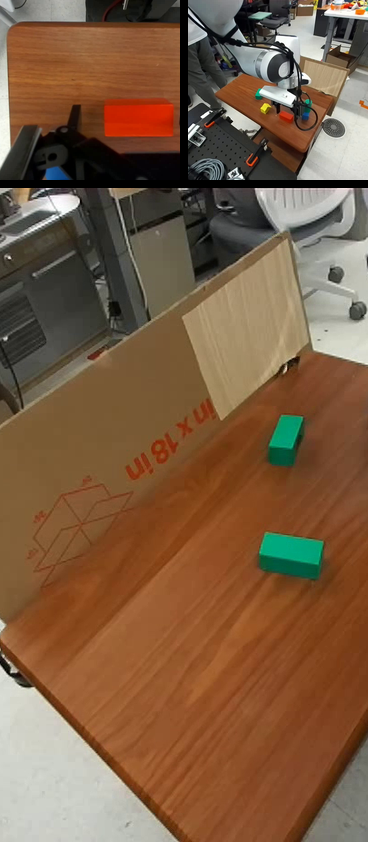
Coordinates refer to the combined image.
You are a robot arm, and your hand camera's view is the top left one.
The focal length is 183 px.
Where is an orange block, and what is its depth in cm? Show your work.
Pixel: (138, 121)
Opposite edges: (104, 117), (173, 117)
Size in pixels = 173 - 104 = 69 px
Actual size ≈ 5.8 cm
Depth = focal length · actual size / size in pixels = 183 · 5.8 / 69 = 15.4 cm
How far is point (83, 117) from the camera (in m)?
0.190
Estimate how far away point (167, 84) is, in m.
0.181
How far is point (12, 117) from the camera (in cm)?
19.7
